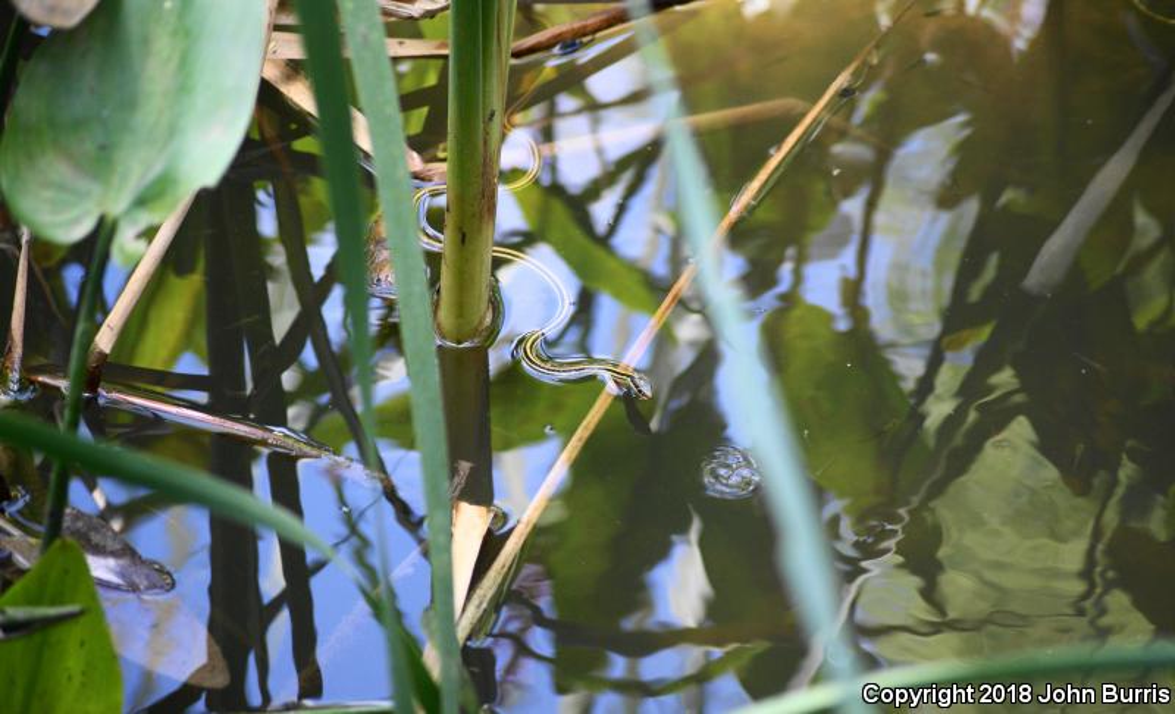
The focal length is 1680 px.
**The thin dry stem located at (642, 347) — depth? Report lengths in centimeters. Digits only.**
64.8

